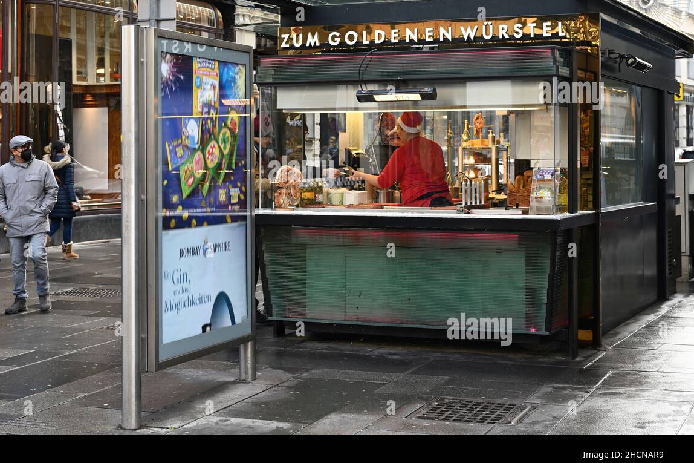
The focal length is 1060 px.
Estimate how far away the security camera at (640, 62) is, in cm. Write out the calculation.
Opposite edges: (626, 58), (651, 69)
True size ~ 27.9 cm
Size in pixels = sqrt((651 - 626)**2 + (69 - 58)**2) = 27 px
Depth = focal length * true size / size in pixels = 1060 * 27.9 / 27 = 1095.3 cm
